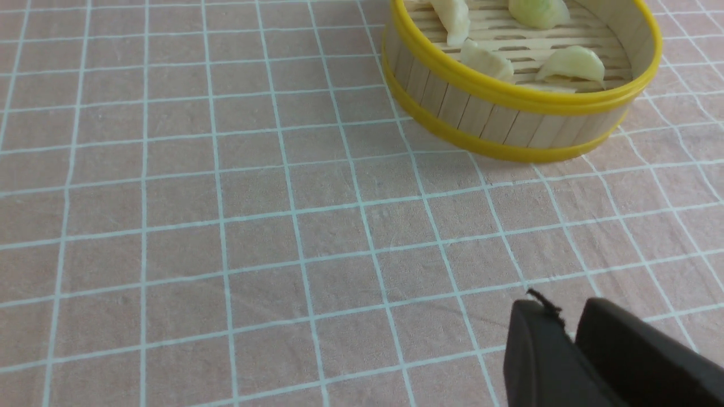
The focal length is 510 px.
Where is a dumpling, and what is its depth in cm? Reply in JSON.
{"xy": [572, 60], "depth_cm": 43.0}
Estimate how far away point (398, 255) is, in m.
0.36
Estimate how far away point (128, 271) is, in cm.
32.2
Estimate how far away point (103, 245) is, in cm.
33.0
